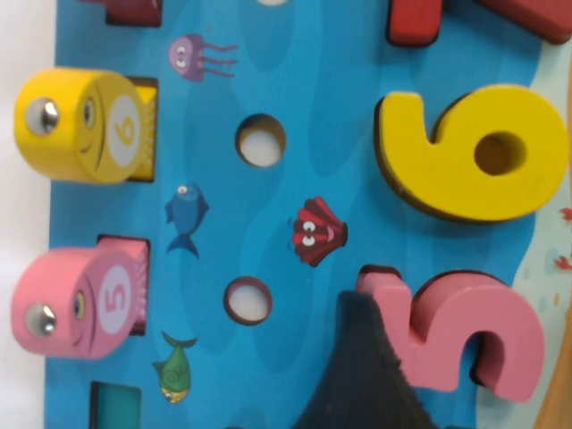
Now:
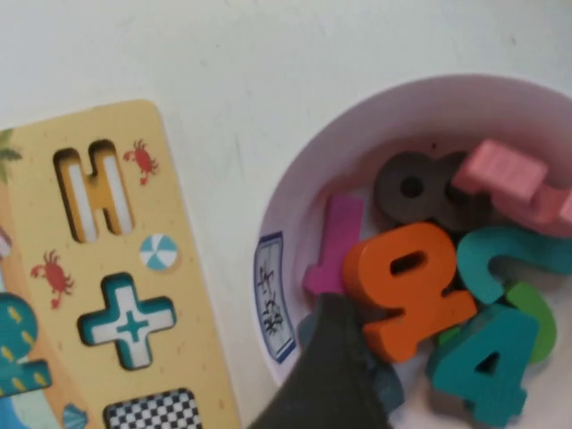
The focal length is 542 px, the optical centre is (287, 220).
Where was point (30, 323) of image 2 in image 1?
out of view
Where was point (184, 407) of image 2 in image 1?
out of view
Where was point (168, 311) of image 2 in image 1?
out of view
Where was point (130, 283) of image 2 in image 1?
out of view
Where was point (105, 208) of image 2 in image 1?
out of view
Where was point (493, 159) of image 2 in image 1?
out of view
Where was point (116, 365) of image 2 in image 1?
out of view
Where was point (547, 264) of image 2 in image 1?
out of view
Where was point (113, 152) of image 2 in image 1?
out of view
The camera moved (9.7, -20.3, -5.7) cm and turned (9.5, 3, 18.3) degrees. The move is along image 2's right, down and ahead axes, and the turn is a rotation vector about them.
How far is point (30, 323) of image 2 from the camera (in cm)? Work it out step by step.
In image 1: out of view, so can't triangulate
Estimated depth: about 19.1 cm
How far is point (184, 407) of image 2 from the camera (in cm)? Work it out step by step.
In image 1: out of view, so can't triangulate
Estimated depth: about 18.7 cm
